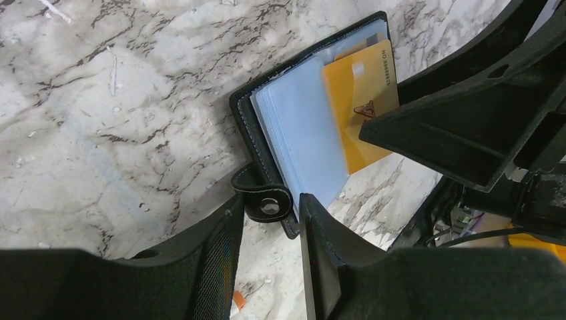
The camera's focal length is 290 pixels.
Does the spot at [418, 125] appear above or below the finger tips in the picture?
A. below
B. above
B
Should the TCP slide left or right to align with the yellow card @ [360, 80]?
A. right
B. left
A
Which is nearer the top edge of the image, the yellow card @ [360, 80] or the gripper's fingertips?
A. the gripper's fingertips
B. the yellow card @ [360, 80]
B
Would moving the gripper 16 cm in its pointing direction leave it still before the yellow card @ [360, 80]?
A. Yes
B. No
B
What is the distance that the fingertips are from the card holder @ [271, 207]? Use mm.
4 mm.
